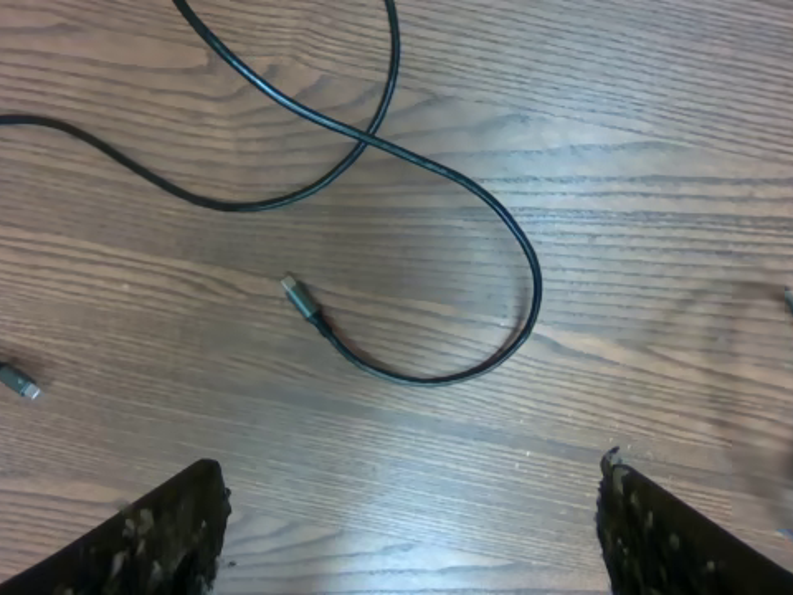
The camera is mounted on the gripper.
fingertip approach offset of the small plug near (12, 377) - 21 cm
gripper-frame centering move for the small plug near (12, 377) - left by 26 cm / down by 12 cm
